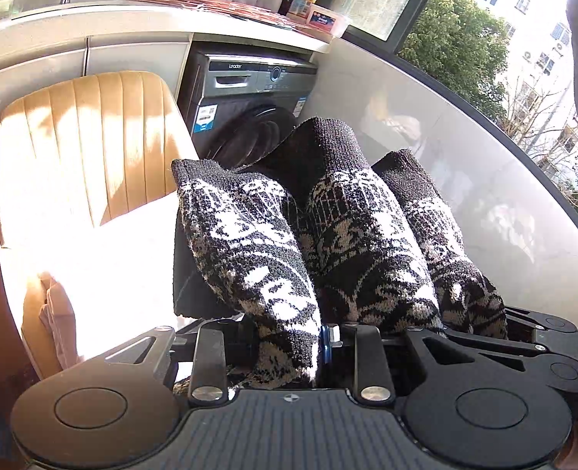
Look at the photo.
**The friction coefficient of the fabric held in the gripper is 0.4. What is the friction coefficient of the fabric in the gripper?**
The fabric's friction coefficient is 0.4.

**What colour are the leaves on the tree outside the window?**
The leaves are green.

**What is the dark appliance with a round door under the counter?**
A washing machine

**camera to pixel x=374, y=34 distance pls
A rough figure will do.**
937 mm.

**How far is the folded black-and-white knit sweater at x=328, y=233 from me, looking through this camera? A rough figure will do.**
132 mm.

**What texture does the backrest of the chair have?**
It has vertical ribs or channels running down it.

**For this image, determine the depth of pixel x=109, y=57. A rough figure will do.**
406 mm.

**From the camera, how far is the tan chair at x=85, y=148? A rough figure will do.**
426 mm.

